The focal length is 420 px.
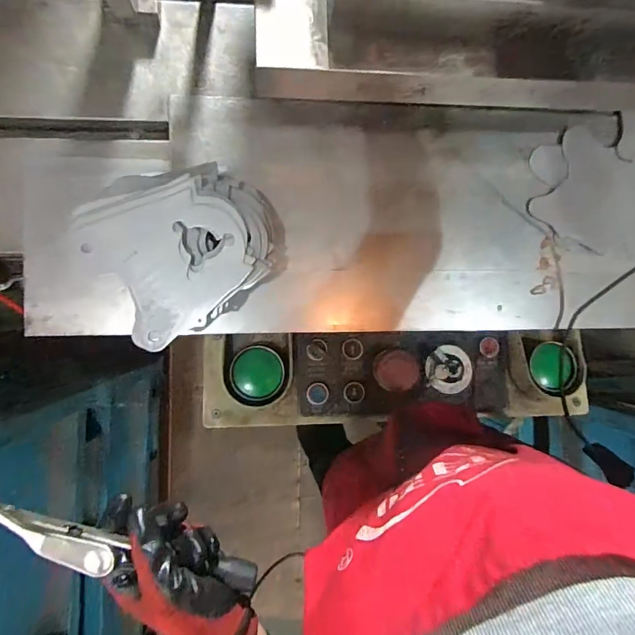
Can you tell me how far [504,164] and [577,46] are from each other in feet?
0.569

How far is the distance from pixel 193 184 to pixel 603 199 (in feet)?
1.618

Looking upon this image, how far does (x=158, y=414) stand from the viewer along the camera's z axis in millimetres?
1235

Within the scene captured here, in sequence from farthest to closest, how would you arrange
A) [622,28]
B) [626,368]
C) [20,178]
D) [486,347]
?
[626,368] > [486,347] > [20,178] > [622,28]

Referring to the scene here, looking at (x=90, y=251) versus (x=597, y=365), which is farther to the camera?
(x=597, y=365)

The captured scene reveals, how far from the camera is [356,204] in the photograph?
505 mm

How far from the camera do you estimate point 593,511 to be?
0.740 feet

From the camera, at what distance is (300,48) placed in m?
0.351

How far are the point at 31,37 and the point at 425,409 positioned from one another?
63.4 centimetres

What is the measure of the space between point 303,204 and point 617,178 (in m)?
0.402

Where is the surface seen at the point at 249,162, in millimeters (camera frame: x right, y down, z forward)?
(-79, -179, 485)

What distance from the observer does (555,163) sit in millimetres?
528

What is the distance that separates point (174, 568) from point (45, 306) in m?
0.321

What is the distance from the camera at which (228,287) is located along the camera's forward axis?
0.393m

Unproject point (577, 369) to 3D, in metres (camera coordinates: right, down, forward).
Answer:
(0.362, 0.073, 0.584)

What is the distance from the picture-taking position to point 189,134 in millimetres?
483

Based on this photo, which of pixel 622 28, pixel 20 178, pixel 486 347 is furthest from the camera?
pixel 486 347

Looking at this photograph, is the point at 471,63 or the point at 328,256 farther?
the point at 328,256

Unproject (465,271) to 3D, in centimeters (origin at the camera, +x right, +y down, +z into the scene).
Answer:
(18.5, -5.7, 52.6)

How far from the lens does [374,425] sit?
56.6 centimetres

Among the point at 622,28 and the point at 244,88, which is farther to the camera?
the point at 244,88

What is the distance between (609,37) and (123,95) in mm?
480

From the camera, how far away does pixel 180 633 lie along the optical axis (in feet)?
1.030
